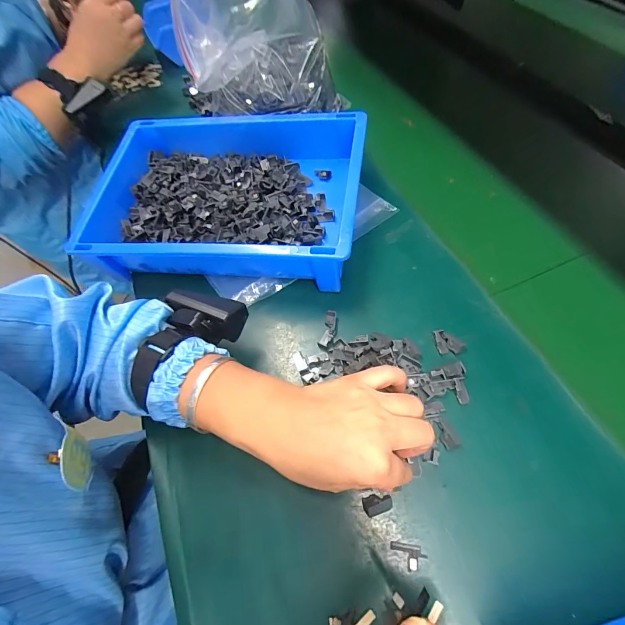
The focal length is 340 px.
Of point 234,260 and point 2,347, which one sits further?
point 234,260

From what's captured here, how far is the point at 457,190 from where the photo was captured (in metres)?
0.435

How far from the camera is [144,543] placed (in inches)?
11.72

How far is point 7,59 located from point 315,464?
0.696 metres

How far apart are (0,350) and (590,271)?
528 millimetres

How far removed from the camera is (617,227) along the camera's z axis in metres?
0.569

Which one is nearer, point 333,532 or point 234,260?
point 333,532

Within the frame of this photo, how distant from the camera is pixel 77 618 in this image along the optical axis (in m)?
0.201

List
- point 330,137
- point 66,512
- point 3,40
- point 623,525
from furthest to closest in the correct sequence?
point 3,40, point 330,137, point 623,525, point 66,512

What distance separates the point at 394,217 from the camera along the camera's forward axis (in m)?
0.397

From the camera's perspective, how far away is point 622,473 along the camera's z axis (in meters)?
0.245

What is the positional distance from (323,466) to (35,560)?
0.171 m

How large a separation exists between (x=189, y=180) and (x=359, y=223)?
8.28 inches

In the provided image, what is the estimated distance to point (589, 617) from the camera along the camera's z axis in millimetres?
218

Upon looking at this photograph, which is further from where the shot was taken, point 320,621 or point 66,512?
point 320,621

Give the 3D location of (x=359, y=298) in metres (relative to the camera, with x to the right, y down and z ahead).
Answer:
(0.050, -0.015, 0.357)

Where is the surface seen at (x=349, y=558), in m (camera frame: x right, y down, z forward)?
(0.028, 0.185, 0.253)

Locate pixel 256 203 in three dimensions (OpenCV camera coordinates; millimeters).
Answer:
(-64, -124, 383)

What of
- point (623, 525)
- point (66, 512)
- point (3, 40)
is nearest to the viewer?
point (66, 512)

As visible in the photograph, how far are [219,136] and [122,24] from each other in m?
0.281

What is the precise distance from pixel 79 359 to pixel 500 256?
1.389ft

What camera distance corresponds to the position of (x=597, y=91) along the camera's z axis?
708mm

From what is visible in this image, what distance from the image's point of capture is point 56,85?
1.632 ft
